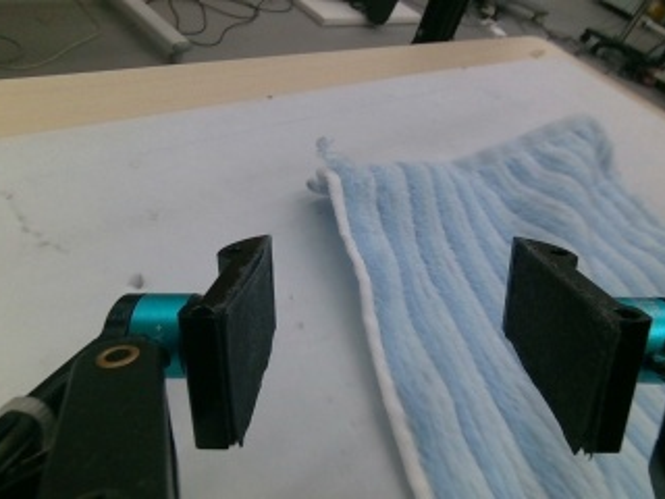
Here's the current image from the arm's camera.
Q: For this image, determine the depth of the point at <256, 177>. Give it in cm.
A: The camera is 21.6 cm from the point at <256, 177>.
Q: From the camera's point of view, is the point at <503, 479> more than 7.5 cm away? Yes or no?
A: Yes.
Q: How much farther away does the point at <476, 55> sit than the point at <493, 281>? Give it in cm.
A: by 22.0 cm
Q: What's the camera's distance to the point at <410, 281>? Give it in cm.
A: The point at <410, 281> sits about 19.3 cm away.
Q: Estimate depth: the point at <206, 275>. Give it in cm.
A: Depth: 17.1 cm.
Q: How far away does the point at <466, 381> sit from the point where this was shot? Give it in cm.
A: About 16.7 cm.
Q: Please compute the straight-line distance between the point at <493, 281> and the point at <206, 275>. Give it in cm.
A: Best guess: 12.5 cm.
